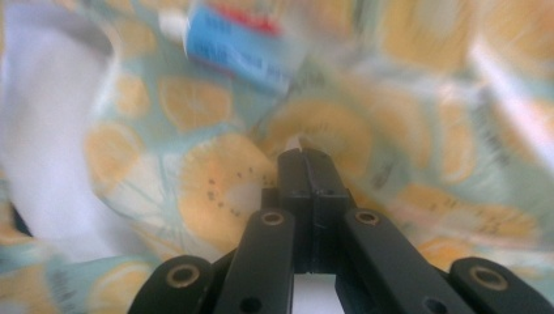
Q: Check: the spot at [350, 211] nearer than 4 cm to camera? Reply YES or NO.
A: NO
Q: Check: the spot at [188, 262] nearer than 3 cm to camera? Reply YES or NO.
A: NO
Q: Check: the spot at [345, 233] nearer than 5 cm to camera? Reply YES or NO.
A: NO
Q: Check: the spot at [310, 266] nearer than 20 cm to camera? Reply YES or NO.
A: YES
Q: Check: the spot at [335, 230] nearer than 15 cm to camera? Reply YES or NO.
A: YES
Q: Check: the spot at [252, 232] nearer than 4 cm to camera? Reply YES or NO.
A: NO
